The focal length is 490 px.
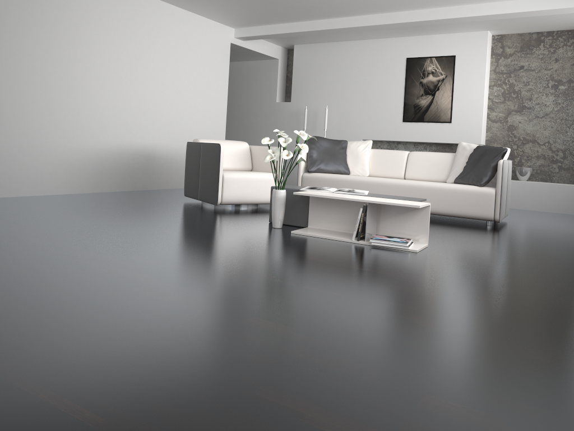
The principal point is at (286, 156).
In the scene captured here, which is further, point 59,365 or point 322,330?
point 322,330

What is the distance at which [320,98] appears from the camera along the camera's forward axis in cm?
849

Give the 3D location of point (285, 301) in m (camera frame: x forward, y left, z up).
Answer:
(2.08, 0.01, -0.61)

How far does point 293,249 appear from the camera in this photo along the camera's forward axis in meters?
3.18

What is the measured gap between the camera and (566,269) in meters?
3.04

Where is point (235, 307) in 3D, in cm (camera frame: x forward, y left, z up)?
(197, 20, -60)

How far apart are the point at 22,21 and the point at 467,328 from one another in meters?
4.99

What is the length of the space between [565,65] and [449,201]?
131 inches

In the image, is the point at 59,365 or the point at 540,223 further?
the point at 540,223

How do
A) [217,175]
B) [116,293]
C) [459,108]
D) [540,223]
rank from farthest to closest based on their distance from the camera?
[459,108]
[540,223]
[217,175]
[116,293]

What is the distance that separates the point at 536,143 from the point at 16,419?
284 inches

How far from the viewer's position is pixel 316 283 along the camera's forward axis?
2.40 metres

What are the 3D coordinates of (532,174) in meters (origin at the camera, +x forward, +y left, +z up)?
(6.99, -3.47, -0.26)

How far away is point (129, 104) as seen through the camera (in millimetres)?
6160

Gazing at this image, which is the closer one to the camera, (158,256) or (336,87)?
(158,256)

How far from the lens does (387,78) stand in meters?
7.86

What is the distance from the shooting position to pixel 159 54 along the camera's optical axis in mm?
6535

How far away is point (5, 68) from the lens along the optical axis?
4855mm

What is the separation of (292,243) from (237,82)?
646cm

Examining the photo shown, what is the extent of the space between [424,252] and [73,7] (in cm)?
452

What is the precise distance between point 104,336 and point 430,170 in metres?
4.64

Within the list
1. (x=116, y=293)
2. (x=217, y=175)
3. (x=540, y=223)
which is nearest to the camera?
(x=116, y=293)

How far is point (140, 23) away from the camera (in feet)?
20.5
